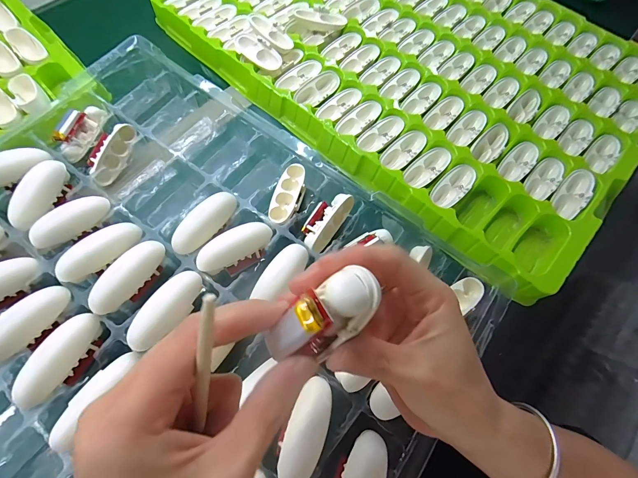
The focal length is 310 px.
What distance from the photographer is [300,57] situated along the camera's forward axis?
0.38 metres

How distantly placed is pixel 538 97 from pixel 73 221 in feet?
1.67

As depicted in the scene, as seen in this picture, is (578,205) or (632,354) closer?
(578,205)

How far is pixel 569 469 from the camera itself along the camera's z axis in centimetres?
22.0

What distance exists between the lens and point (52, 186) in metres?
0.28

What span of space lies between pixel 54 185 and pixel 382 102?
0.34 m

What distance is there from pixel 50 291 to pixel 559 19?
660mm

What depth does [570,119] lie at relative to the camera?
35.2 centimetres

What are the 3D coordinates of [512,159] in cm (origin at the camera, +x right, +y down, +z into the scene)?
(20.5, -8.4, 32.9)

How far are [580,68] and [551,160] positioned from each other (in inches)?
6.26

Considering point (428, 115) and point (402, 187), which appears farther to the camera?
point (428, 115)

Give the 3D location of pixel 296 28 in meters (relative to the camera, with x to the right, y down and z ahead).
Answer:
(-0.030, -0.278, 0.408)

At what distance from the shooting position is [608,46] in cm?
40.3

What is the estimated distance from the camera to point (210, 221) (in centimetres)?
27.2

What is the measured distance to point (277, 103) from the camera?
0.35m

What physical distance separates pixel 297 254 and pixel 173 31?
1.258 ft

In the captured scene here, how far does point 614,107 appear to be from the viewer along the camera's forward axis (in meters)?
0.36

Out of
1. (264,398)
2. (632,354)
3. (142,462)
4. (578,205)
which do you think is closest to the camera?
(142,462)

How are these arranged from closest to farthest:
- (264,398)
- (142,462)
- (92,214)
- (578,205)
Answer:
(142,462) → (264,398) → (92,214) → (578,205)

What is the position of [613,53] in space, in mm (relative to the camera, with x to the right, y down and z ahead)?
(380, -239, 399)

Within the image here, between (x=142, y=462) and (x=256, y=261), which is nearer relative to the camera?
(x=142, y=462)

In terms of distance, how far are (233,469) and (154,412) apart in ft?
0.11

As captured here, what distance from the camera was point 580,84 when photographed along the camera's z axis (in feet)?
1.26
